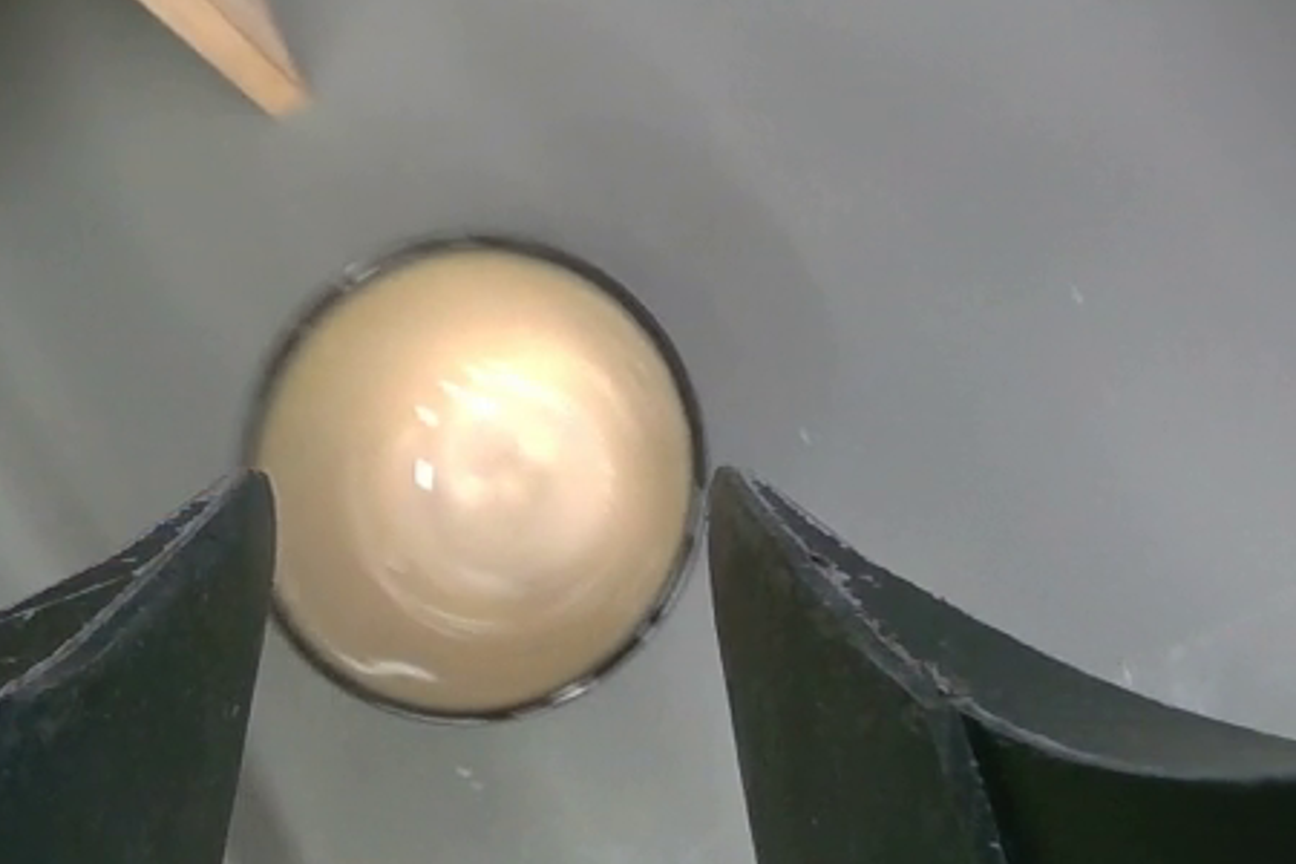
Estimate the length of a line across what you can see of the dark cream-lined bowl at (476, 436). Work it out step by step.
Actual span ~ 12.0 cm
Opposite edges: (438, 244), (523, 711)
Span in the image = sqrt((523 - 438)**2 + (711 - 244)**2) = 475 px
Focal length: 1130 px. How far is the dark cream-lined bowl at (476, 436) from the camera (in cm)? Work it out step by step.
Depth = focal length * actual span / span in the image = 1130 * 12.0 / 475 = 28.5 cm
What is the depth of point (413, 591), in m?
0.29
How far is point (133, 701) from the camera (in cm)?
9.2
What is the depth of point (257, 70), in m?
0.37
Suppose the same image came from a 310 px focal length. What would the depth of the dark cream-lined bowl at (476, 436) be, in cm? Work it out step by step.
Depth = focal length * actual span / span in the image = 310 * 12.0 / 475 = 7.8 cm
